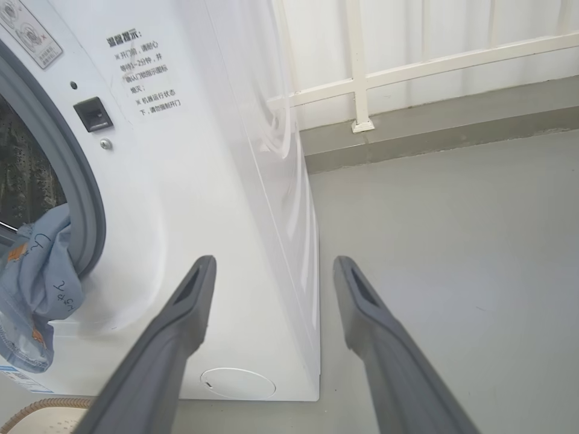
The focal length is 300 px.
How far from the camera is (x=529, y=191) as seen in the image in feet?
2.172

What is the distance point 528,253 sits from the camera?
543mm

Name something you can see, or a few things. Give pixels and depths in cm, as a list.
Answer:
- white railing (362, 78): 83.5 cm

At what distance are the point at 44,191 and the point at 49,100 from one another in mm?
428

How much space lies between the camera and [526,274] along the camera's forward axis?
1.678 ft

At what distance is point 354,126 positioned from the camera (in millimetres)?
928

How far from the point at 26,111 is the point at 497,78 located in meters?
1.126

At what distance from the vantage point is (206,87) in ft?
0.542

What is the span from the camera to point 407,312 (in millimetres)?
507

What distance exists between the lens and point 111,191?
0.232 meters

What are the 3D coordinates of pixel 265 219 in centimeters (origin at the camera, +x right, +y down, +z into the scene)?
(-2.0, 0.2, 24.2)

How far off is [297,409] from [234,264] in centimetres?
30.3

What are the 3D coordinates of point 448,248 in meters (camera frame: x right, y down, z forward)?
(0.309, 0.062, 0.594)

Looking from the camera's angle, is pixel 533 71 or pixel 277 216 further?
pixel 533 71

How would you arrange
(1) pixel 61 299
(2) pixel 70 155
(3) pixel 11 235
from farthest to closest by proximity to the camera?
(3) pixel 11 235, (1) pixel 61 299, (2) pixel 70 155

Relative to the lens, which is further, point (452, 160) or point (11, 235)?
point (452, 160)

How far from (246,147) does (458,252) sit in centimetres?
52.2

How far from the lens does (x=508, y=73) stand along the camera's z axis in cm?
88.8
